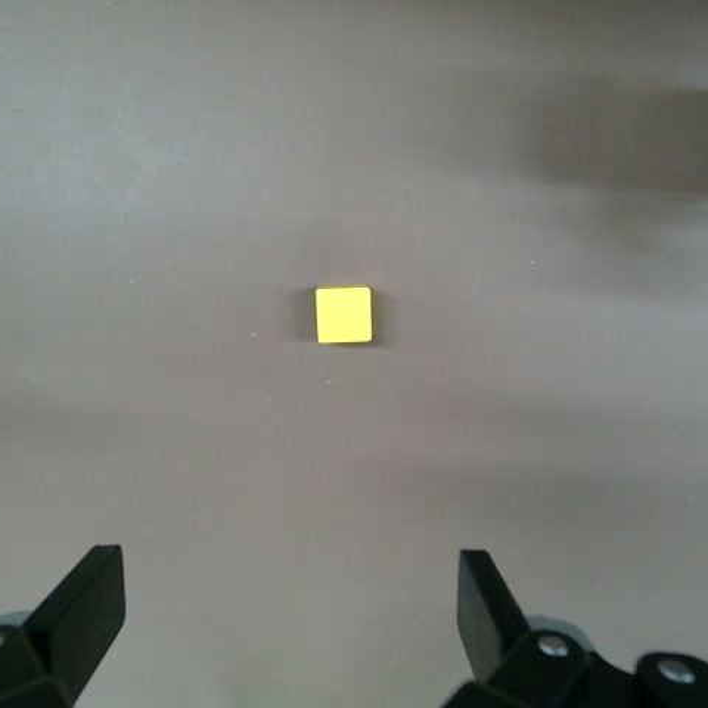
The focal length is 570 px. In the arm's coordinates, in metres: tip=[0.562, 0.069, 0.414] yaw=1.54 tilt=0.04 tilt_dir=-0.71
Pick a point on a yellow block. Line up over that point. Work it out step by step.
Yellow block: pixel (345, 309)
Where the gripper would land: (330, 353)
Gap right in the picture ≈ 0.016 m
Gap up in the picture ≈ 0.049 m
Picture right, in the arm's axes = (cos(yaw), sin(yaw)) = (cos(1.54), sin(1.54)) = (0.031, 1.000)
Picture up, in the arm's axes = (-sin(yaw), cos(yaw)) = (-1.000, 0.031)
Move = gap right · picture right + gap up · picture up = 0.016 · (0.031, 1.000) + 0.049 · (-1.000, 0.031) = (-0.049, 0.018) m
Goal = tip + move = (0.562, 0.069) + (-0.049, 0.018) = (0.513, 0.087) m
Distance to move = √((-0.049)² + 0.018²) = 0.052 m
Lined up before moving (within 0.02 m)? 0.052 ≥ 0.02, so no
